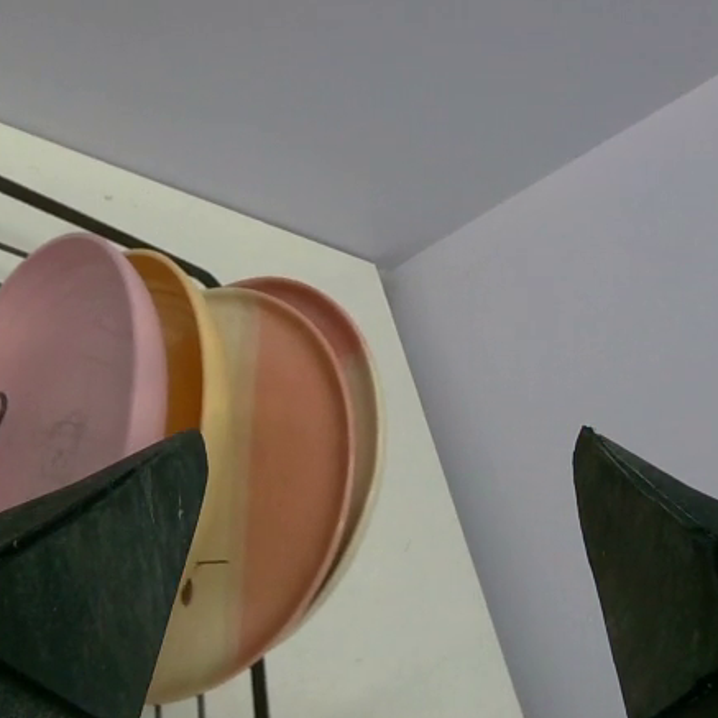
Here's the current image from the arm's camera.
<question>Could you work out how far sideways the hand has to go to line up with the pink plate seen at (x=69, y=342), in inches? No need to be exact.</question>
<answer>6 in left, roughly.</answer>
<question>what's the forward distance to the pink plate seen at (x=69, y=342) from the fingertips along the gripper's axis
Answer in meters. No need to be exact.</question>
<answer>The pink plate seen at (x=69, y=342): 0.12 m.</answer>
